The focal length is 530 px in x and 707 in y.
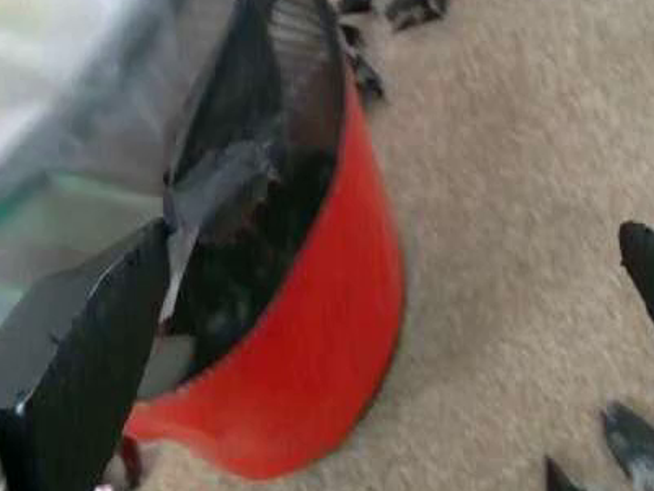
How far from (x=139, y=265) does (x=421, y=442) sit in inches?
9.75

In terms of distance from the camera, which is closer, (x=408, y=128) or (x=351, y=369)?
(x=351, y=369)

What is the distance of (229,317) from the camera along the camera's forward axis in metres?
0.211

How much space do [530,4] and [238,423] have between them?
327 millimetres

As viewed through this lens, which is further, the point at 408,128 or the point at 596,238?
the point at 408,128

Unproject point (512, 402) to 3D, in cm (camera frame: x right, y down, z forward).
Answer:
(10.8, 6.8, 30.5)

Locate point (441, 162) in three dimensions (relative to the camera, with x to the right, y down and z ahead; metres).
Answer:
(0.084, -0.046, 0.386)

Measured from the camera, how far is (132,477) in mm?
377

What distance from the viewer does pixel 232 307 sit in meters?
0.210

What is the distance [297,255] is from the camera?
8.54 inches

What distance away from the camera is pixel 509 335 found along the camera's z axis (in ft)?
1.051

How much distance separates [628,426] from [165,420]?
0.754ft

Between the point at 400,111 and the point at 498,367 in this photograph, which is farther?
the point at 400,111

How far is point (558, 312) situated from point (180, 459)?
0.859 ft

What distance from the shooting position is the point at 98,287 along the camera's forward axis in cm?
9.0

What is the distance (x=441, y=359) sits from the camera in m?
0.331

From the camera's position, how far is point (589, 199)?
1.093 feet
